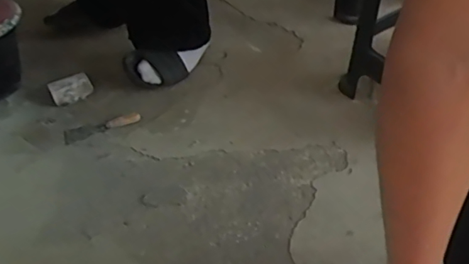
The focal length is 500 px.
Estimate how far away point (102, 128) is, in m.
1.21
